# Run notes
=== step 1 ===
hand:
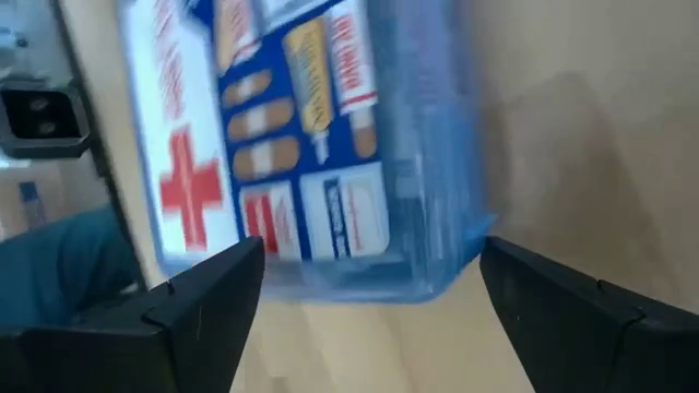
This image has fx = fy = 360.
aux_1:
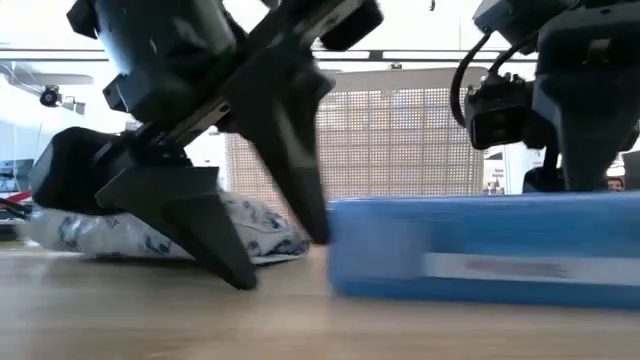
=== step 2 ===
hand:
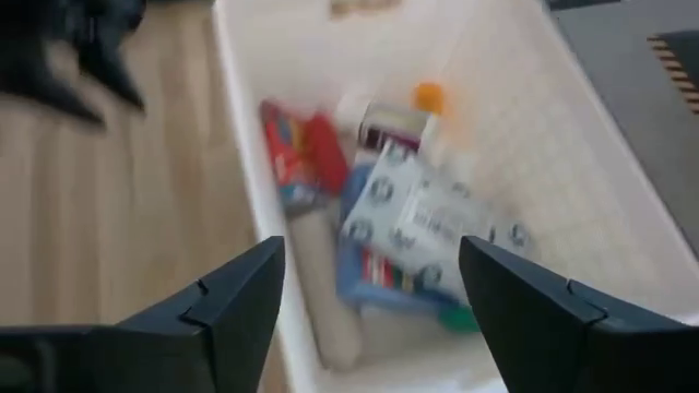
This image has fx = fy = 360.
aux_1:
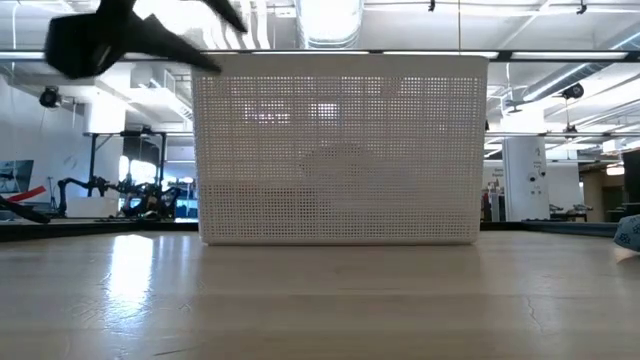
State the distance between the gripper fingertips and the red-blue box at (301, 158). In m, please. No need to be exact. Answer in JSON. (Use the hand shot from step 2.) {"result_m": 0.37}
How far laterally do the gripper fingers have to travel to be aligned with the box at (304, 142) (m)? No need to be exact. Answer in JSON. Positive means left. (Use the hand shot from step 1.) {"left_m": 0.02}
